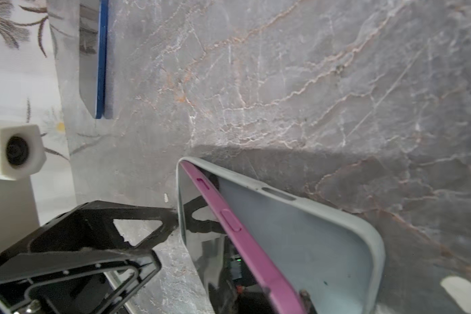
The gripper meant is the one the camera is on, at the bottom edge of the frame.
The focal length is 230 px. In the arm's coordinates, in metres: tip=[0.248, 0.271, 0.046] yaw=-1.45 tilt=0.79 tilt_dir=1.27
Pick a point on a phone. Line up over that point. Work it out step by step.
Phone: at (93, 7)
Spot straight below the gripper: (307, 277)
Error right in the picture ~ -0.276 m
Error up in the picture ~ 0.200 m
Picture right, in the arm's axes = (cos(yaw), sin(yaw)) = (cos(-1.45), sin(-1.45)) = (0.121, -0.993)
Picture up, in the arm's axes = (-sin(yaw), cos(yaw)) = (0.993, 0.121)
Move = error right * picture right + error up * picture up = -0.276 * (0.121, -0.993) + 0.200 * (0.993, 0.121) = (0.165, 0.298) m
New position = tip + move = (0.248, 0.271) + (0.165, 0.298) = (0.413, 0.569) m
Length of the move = sqrt(0.165**2 + 0.298**2) = 0.341 m
Lined up already (within 0.02 m)? 0.341 >= 0.02, so no
